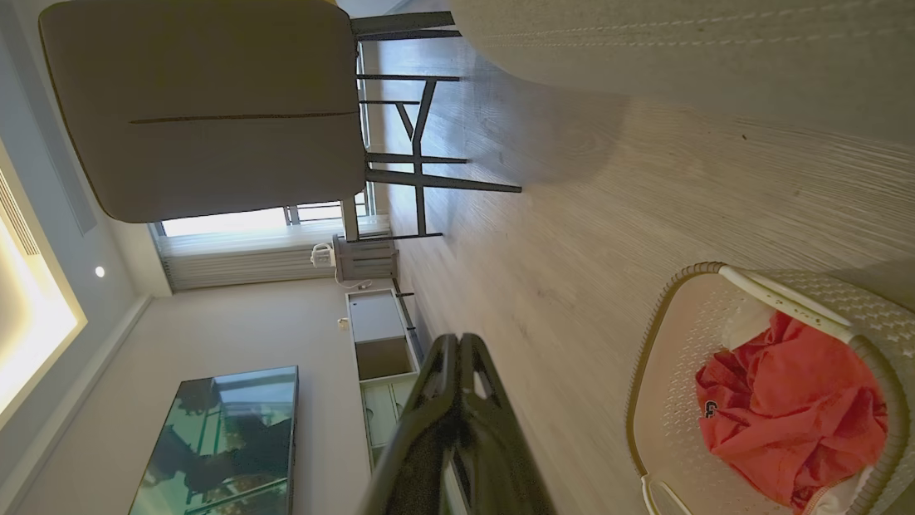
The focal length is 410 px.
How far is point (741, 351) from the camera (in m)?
0.450
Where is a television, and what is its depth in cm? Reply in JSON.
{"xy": [211, 502], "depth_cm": 192.3}
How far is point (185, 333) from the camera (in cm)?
318.7
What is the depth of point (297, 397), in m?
2.534
